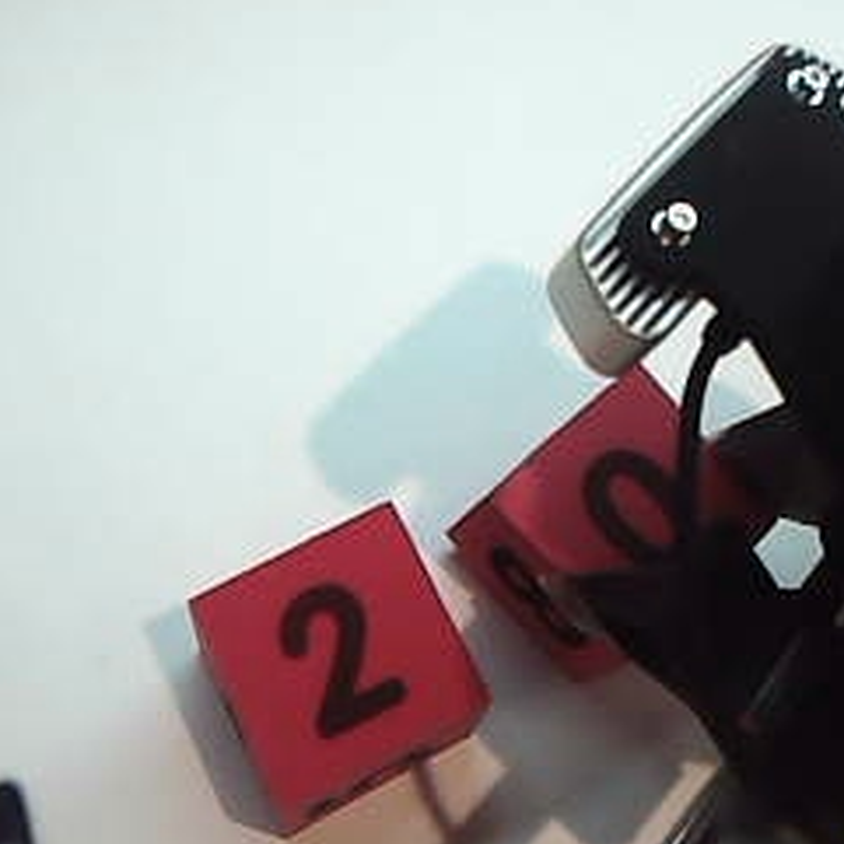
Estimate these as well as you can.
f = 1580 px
When the red cube located at (x=334, y=653) is pulled away from the pinkish-red block located at (x=583, y=506), which side of the red cube located at (x=334, y=653) goes first, right or left?
A. left
B. right
A
If you stuck a marker halfway between the pinkish-red block located at (x=583, y=506) and the red cube located at (x=334, y=653), which side of the marker would the red cube located at (x=334, y=653) be on, right or left?
A. left
B. right
A
